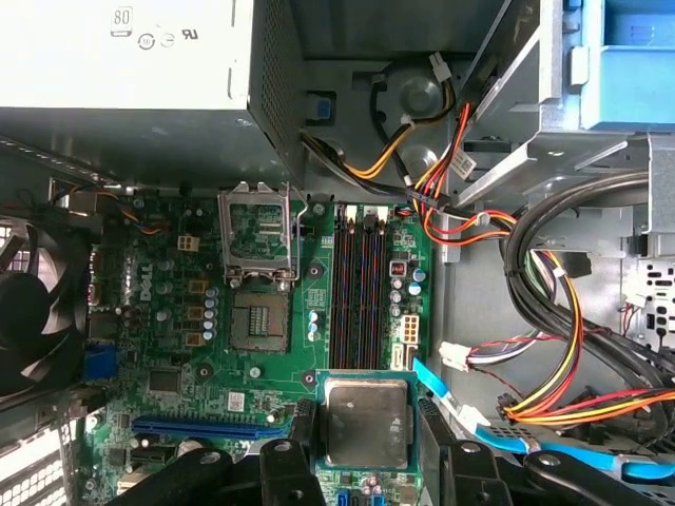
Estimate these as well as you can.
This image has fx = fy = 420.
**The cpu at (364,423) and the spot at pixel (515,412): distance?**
140 mm.

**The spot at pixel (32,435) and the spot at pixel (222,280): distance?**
147 mm.

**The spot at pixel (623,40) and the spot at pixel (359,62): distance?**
196 mm.

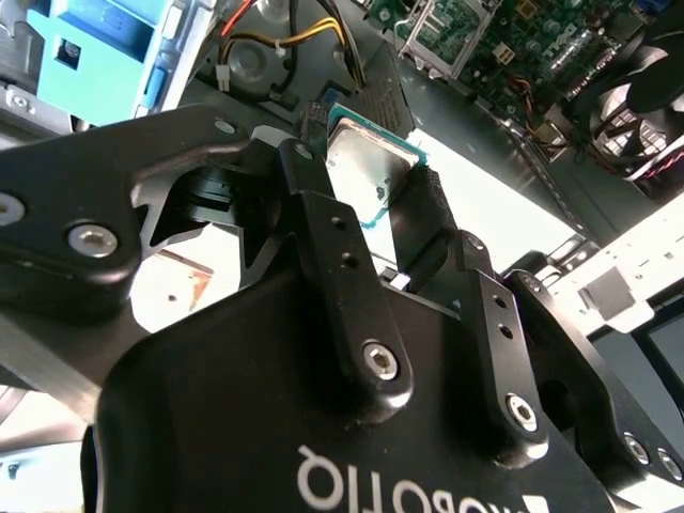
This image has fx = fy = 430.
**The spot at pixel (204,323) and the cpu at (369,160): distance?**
98 mm.

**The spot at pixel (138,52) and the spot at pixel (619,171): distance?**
256 mm.

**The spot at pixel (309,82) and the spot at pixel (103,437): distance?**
332 mm.

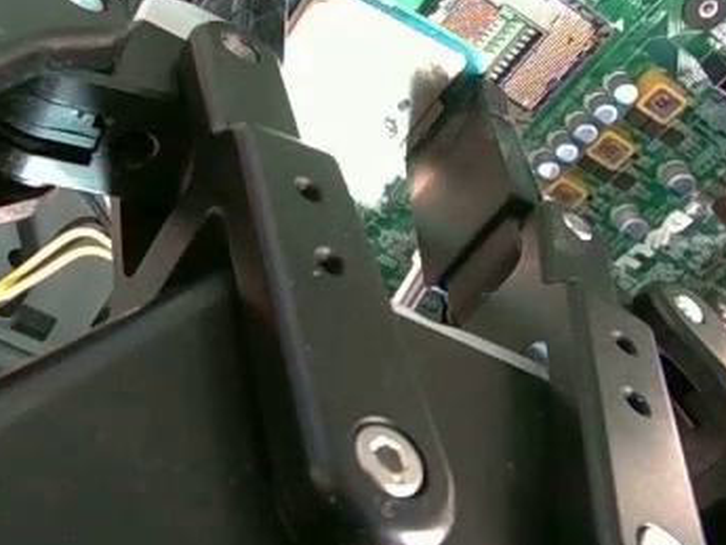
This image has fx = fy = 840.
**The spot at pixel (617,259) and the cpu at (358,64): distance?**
151 mm.

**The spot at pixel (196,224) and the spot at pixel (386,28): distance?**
66 mm.

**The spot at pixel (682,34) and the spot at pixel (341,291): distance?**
175 mm.

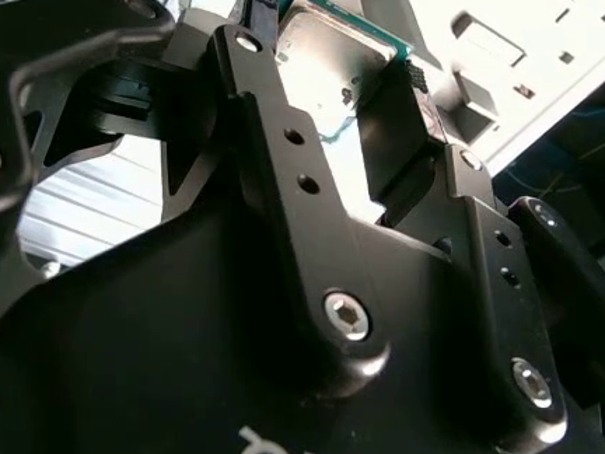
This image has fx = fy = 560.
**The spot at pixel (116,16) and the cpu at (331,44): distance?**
64 mm.

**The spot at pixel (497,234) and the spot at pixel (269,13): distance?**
75 mm.

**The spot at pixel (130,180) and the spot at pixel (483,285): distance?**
464 mm.

